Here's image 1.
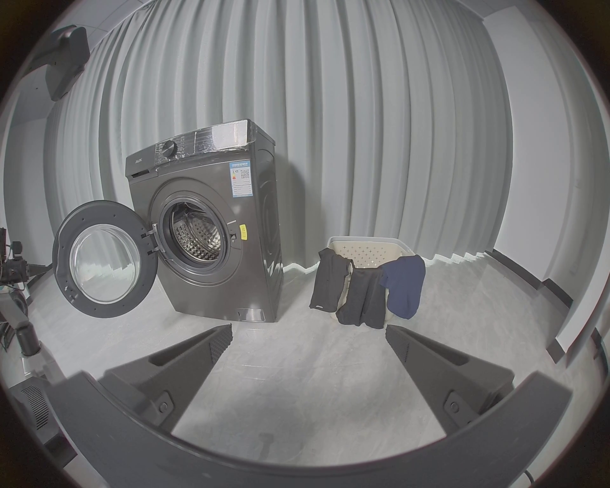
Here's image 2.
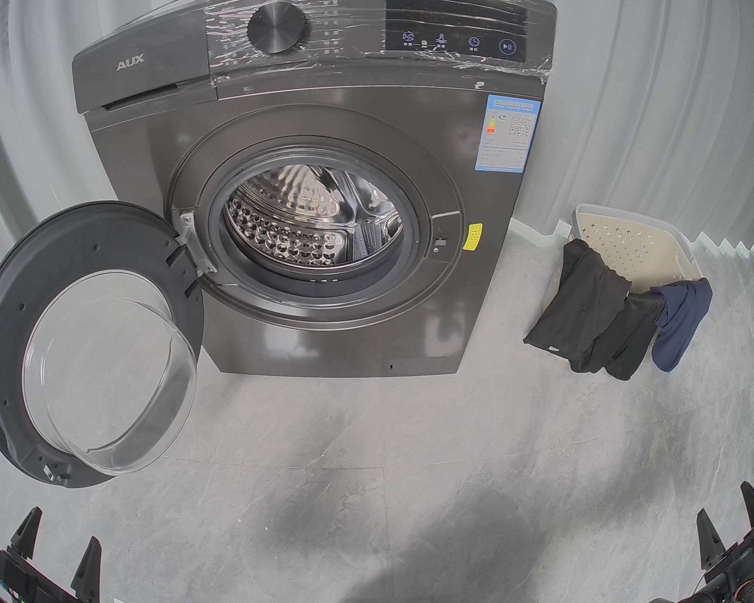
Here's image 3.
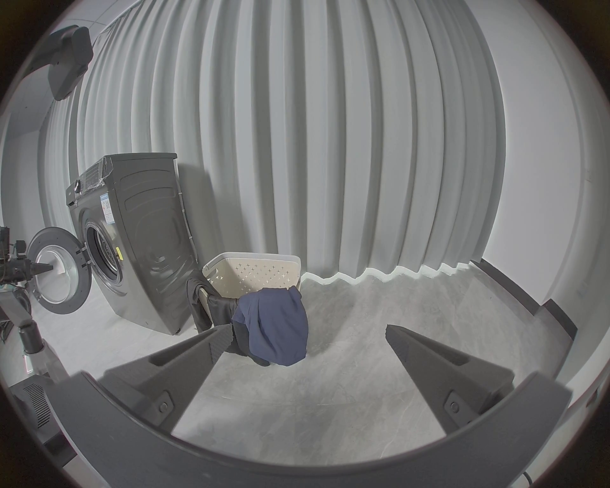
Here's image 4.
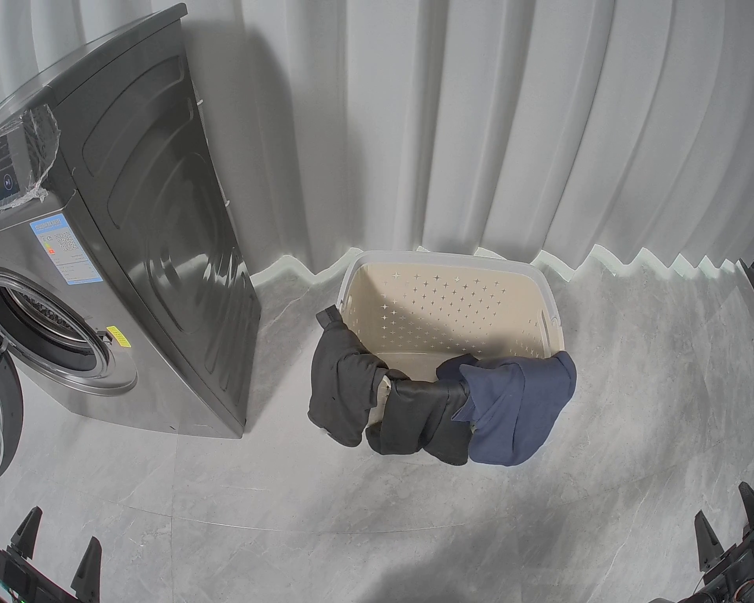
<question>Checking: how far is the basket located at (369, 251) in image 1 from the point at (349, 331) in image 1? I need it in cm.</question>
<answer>~41.9 centimetres</answer>
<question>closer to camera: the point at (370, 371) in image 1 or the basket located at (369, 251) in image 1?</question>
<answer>the point at (370, 371) in image 1</answer>
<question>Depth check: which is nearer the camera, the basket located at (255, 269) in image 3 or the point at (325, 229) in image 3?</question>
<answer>the basket located at (255, 269) in image 3</answer>
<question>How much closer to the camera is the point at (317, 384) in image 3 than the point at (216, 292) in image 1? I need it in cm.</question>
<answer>17.9 centimetres</answer>
